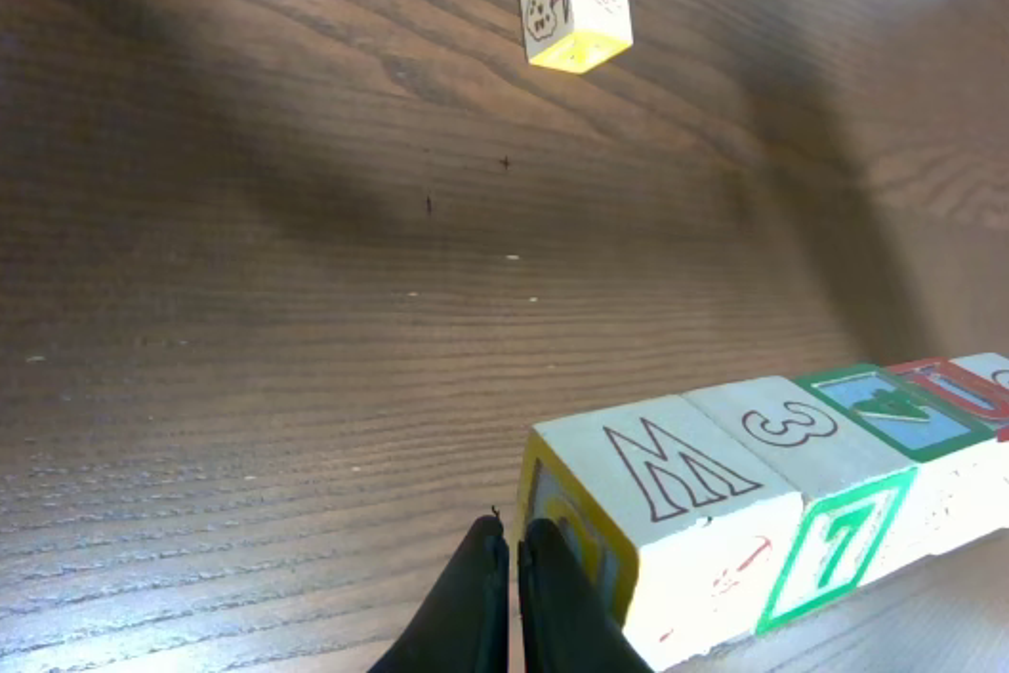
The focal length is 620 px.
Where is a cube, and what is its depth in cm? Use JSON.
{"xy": [676, 511], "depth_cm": 8.4}
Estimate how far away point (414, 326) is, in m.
0.205
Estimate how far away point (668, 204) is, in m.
0.288
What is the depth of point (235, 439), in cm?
17.0
